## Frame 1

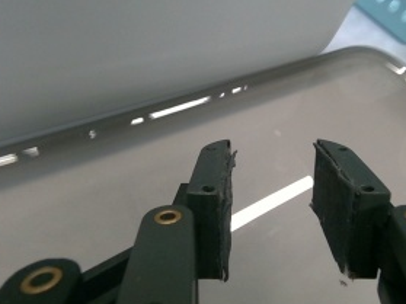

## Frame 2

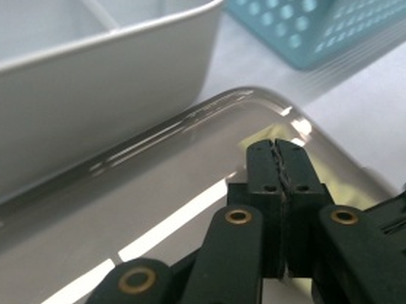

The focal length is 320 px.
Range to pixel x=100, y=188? 17.1 cm
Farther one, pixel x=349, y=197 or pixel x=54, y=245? pixel x=349, y=197
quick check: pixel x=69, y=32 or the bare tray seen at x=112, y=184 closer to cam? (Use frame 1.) pixel x=69, y=32
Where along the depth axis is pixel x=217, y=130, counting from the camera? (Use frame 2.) 20.1 cm
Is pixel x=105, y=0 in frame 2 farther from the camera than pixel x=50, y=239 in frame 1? yes
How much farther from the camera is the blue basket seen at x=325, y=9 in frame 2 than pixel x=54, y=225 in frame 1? 5.9 cm
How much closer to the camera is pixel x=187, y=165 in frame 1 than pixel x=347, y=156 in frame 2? 3.7 cm
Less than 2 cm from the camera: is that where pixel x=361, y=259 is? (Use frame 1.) no
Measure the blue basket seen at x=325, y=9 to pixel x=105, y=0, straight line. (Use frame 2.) 13.7 cm
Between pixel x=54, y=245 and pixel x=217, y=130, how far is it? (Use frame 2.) 10.7 cm
